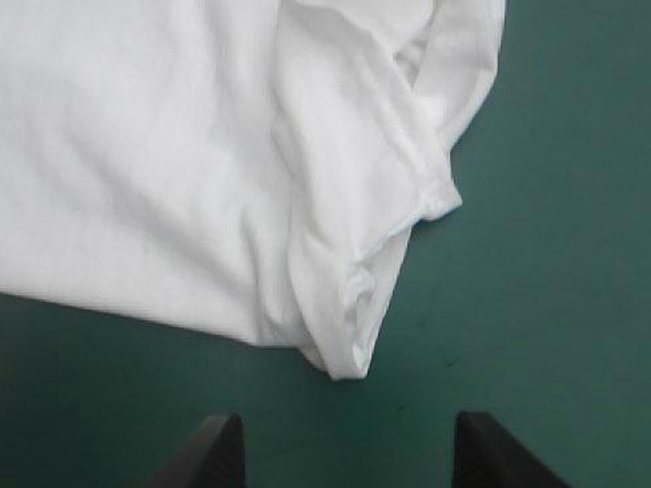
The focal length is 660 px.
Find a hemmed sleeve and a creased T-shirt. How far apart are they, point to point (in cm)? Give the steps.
Hemmed sleeve: pixel (364, 145), depth ≈ 29.1 cm
Creased T-shirt: pixel (221, 166), depth ≈ 30.9 cm
Gap across the image ≈ 6.6 cm
Depth gap = 30.9 − 29.1 = 1.8 cm
Distance = √(gap across the image² + depth gap²) = √(6.6² + 1.8²) = 6.8 cm
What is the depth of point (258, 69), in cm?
31.5
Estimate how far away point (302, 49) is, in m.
0.307
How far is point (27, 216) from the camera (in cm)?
30.9
